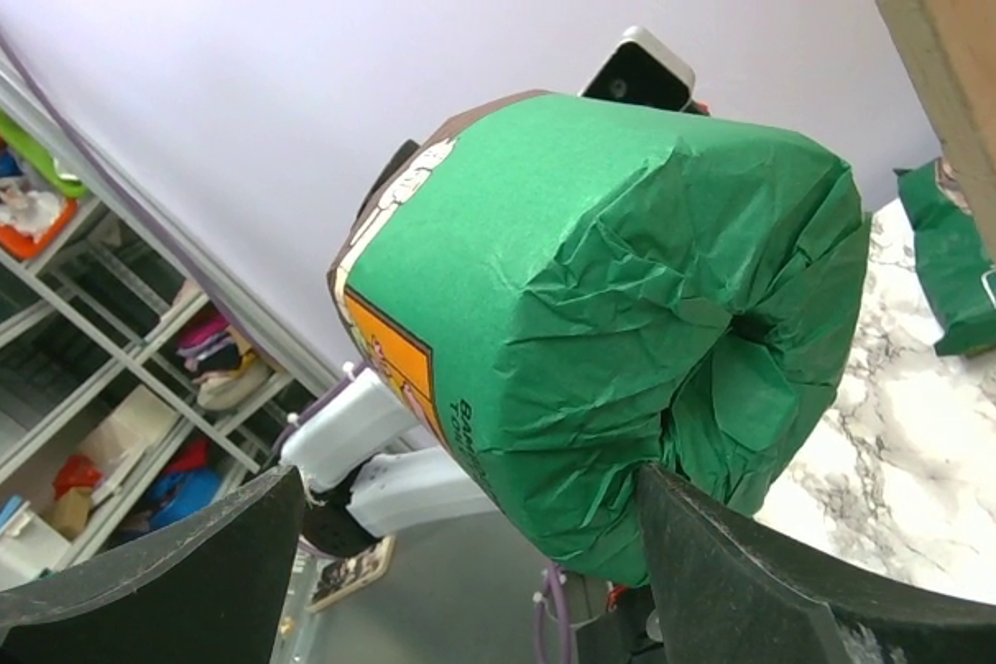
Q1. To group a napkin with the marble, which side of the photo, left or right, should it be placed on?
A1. right

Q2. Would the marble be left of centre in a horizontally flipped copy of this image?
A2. yes

